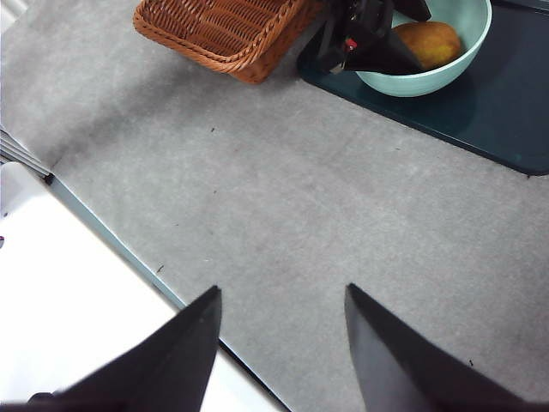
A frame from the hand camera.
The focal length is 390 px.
1. Sideways bump of the dark teal slab @ (x=491, y=113) with the gripper: trailing edge is right or left, camera view?
left
2. Suppose someone pokes the bowl @ (x=469, y=16) so it slides left in the picture; does it go toward the centre or away from the centre of the frame?
toward the centre
3. From the camera's view, which way should the gripper move to reach the dark teal slab @ (x=491, y=113): right or left?
right
